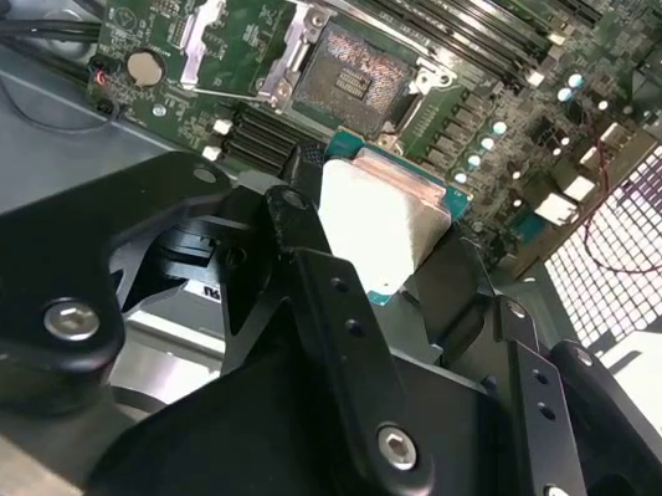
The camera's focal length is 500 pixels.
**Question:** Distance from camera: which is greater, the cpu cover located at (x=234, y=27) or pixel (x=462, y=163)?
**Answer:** pixel (x=462, y=163)

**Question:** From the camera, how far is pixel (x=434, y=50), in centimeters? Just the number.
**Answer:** 27.8

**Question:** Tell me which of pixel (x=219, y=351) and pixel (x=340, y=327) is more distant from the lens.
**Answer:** pixel (x=219, y=351)

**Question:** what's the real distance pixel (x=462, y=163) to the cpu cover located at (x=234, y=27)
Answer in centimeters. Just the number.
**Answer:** 16.5

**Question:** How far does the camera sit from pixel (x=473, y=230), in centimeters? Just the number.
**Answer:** 35.2

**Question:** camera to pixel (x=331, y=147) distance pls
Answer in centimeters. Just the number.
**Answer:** 13.4

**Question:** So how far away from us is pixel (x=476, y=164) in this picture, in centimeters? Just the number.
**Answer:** 31.2

